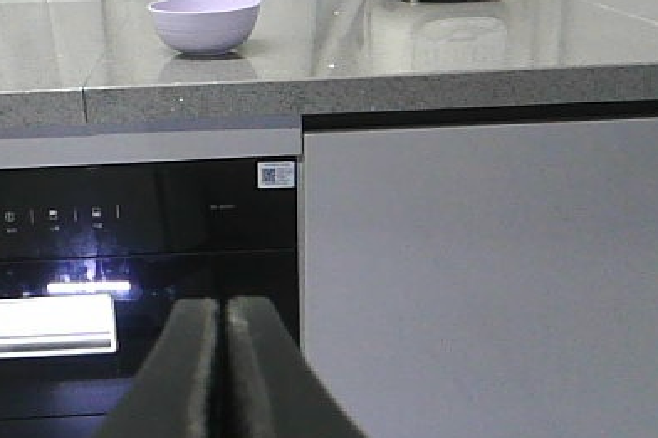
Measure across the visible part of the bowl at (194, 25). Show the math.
Actual span ≈ 11.3 cm
Endpoints: (155, 25), (254, 25)
Apparent span = 254 - 155 = 99 px
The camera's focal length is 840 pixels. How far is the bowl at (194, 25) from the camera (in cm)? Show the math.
Distance from the camera = focal length × actual span / apparent span = 840 × 11.3 / 99 = 95.9 cm
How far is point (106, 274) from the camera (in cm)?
94.9
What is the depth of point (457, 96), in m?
0.867
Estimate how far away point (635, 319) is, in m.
0.964
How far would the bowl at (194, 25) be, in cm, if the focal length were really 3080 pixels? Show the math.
Distance from the camera = focal length × actual span / apparent span = 3080 × 11.3 / 99 = 351.6 cm
